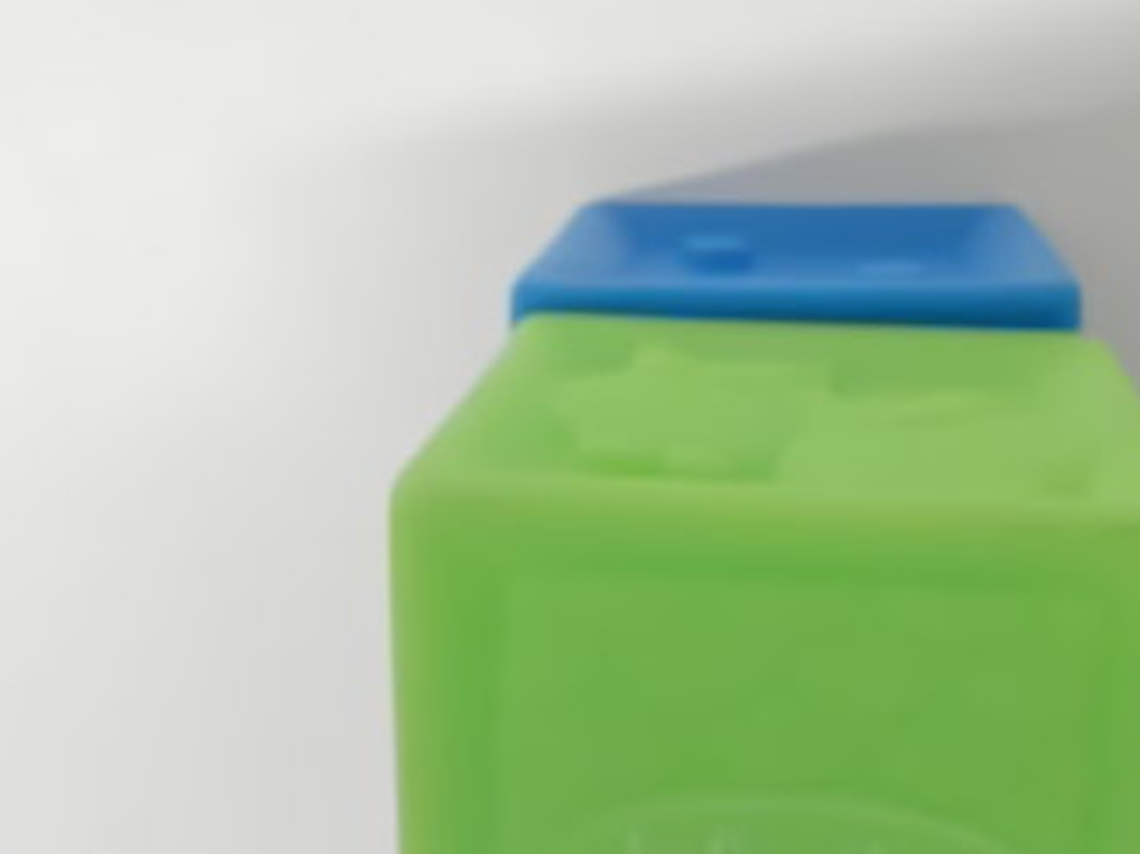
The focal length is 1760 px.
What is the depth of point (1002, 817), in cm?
11.9
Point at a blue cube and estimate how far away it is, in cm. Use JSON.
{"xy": [859, 266], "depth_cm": 17.8}
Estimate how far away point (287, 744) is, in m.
0.228
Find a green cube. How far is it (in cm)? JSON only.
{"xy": [800, 632], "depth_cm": 11.5}
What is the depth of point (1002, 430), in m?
0.131
